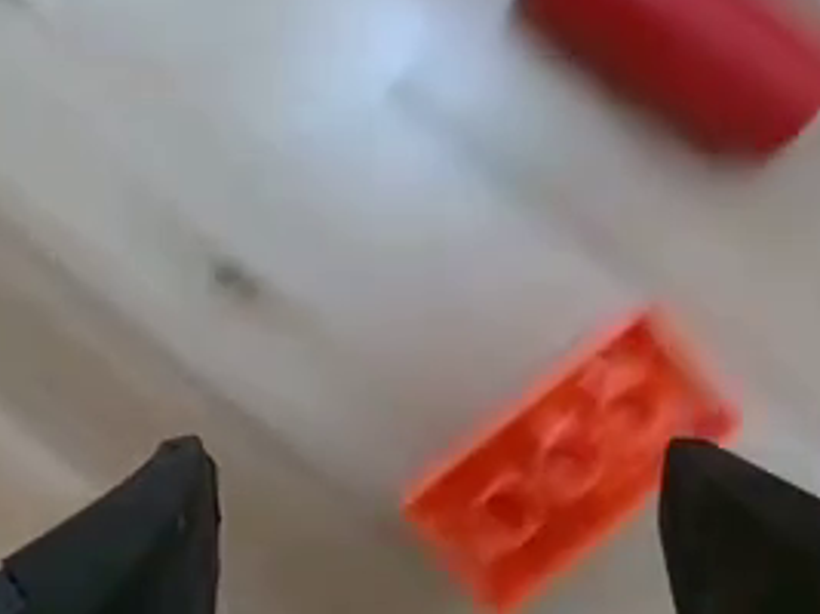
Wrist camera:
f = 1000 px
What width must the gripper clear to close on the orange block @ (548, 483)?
0.030 m
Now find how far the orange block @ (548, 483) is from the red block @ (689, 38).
0.090 m
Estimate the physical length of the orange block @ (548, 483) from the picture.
0.062 m
